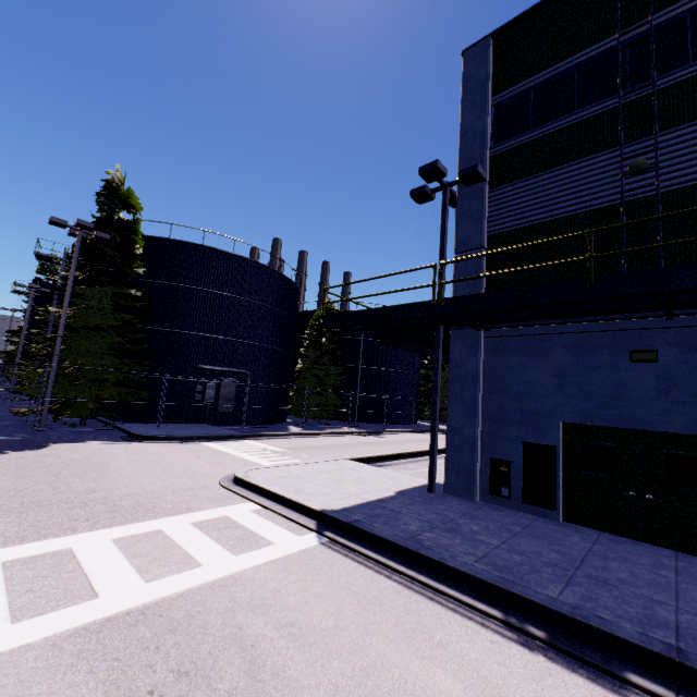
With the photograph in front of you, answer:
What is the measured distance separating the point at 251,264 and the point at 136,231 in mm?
7699

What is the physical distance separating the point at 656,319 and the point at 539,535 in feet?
17.9

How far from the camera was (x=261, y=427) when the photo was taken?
24312mm

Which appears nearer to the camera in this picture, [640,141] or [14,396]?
[640,141]

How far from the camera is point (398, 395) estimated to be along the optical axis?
39750 mm

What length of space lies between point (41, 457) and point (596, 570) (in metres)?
15.5

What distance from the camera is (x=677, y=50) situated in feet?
27.7

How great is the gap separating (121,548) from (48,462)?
772 centimetres

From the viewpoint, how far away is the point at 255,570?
18.3ft

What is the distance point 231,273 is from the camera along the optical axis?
25.0 metres

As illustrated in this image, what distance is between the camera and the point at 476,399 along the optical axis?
33.1ft

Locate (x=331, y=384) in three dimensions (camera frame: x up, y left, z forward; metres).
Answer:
(-3.70, 1.71, 35.31)

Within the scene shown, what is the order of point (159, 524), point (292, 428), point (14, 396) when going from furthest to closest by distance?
point (14, 396) > point (292, 428) > point (159, 524)

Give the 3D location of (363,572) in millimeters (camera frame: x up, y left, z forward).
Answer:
(-3725, -245, 5801)

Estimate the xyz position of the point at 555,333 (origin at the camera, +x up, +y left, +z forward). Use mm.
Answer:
(385, -5437, 9133)

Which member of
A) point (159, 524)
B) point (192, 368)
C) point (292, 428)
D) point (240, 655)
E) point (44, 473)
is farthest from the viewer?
point (292, 428)

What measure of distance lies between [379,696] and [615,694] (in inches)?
100

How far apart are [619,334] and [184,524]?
10.6 m

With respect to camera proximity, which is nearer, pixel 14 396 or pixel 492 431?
pixel 492 431

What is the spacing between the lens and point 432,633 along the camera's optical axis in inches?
174

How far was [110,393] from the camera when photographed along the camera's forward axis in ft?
59.0

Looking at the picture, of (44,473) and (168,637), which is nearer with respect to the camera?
(168,637)

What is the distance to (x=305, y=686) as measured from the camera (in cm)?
345
